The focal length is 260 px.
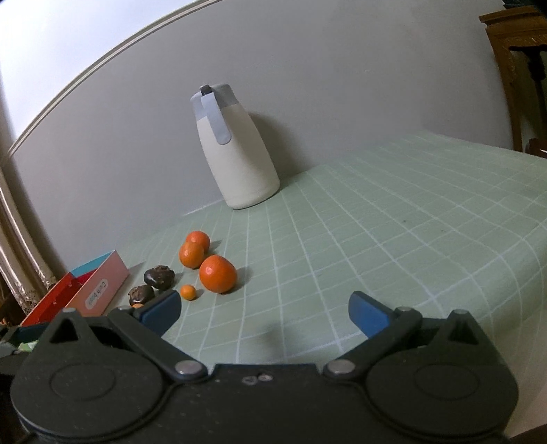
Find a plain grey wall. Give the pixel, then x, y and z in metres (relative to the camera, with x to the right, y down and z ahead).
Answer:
[307,65], at (0.090, -0.403, 0.578)

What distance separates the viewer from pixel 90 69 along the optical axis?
536mm

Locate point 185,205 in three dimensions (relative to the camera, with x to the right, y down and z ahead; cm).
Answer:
(-24.6, -4.8, 69.6)

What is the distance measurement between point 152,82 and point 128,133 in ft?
0.528

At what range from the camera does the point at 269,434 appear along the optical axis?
0.035 metres

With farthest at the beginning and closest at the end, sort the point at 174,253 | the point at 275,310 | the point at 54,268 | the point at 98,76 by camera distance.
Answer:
1. the point at 54,268
2. the point at 98,76
3. the point at 174,253
4. the point at 275,310

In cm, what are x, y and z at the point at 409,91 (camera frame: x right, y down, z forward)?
(38.7, -37.5, 59.7)

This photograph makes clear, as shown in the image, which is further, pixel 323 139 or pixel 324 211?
pixel 323 139

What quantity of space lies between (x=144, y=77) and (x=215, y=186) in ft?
1.243

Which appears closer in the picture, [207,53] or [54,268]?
[207,53]

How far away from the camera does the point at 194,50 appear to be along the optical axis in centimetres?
55.2

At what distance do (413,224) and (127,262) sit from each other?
594 millimetres

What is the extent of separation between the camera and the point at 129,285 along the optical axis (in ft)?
1.400

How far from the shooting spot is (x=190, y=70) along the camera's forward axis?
1.875 ft

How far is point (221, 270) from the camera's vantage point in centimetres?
27.5

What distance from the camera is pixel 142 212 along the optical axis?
2.293 ft

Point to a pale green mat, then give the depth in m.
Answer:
(394,222), 0.283 m

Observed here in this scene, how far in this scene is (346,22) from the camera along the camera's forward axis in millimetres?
531

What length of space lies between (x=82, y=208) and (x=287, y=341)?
0.826 meters

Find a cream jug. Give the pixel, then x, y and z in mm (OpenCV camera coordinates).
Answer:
[238,152], at (-72, -142, 513)
